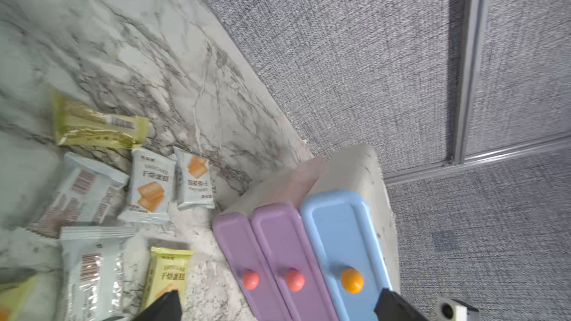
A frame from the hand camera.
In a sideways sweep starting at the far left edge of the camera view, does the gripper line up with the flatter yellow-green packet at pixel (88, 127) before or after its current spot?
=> before
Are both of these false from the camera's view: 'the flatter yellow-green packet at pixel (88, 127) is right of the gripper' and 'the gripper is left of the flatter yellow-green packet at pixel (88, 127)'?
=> yes
